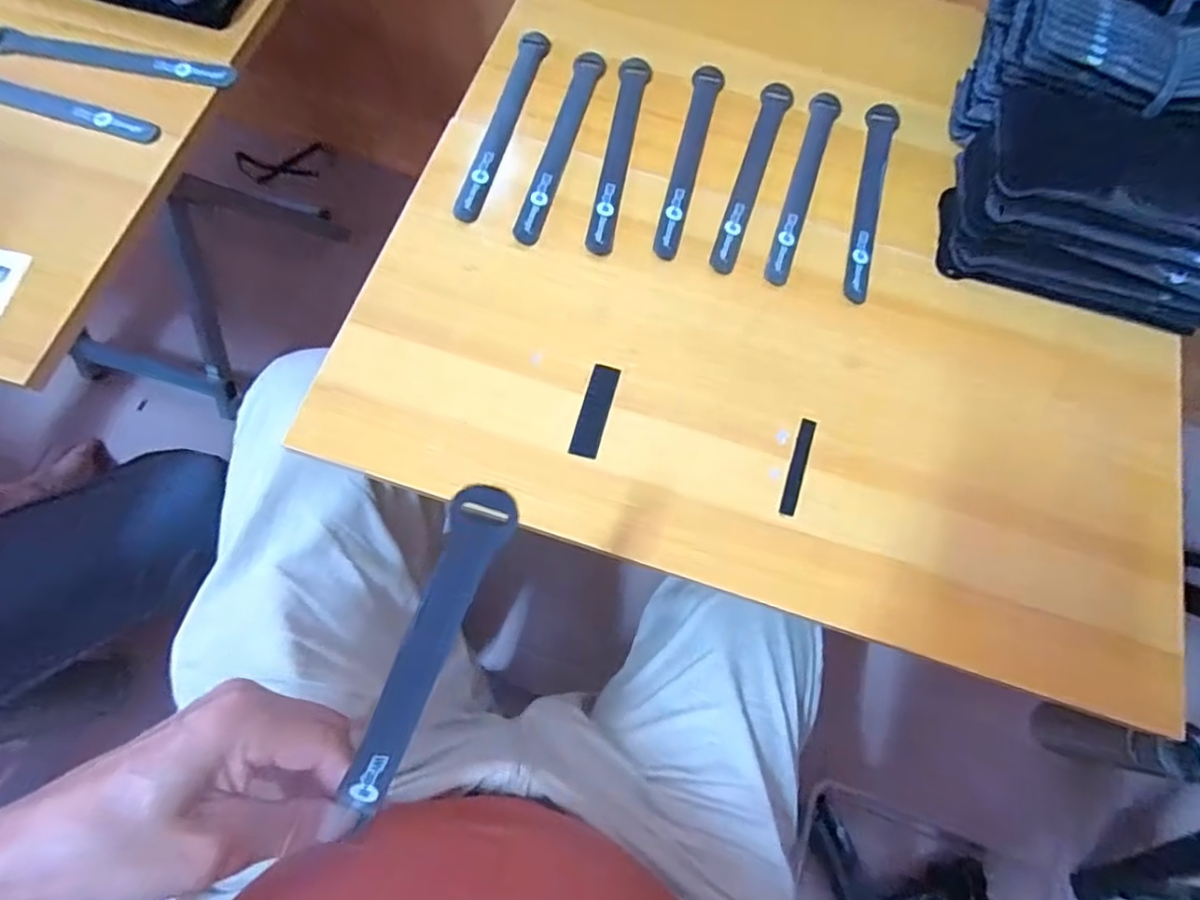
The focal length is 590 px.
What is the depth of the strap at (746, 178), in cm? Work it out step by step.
Opposite edges: (781, 84), (715, 272)
True span ≈ 15.8 cm
Span in the image = √((781 − 715)² + (272 − 84)²) = 199 px
Depth = focal length × true span ÷ span in the image = 590 × 15.8 ÷ 199 = 46.8 cm
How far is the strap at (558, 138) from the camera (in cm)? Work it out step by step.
Opposite edges: (595, 53), (520, 243)
True span ≈ 16.2 cm
Span in the image = √((595 − 520)² + (243 − 53)²) = 204 px
Depth = focal length × true span ÷ span in the image = 590 × 16.2 ÷ 204 = 46.9 cm
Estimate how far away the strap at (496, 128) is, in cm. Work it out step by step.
Opposite edges: (540, 33), (460, 220)
True span ≈ 16.4 cm
Span in the image = √((540 − 460)² + (220 − 33)²) = 203 px
Depth = focal length × true span ÷ span in the image = 590 × 16.4 ÷ 203 = 47.7 cm
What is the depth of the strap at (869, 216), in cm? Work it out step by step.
Opposite edges: (884, 104), (857, 304)
True span ≈ 16.0 cm
Span in the image = √((884 − 857)² + (304 − 104)²) = 202 px
Depth = focal length × true span ÷ span in the image = 590 × 16.0 ÷ 202 = 46.7 cm
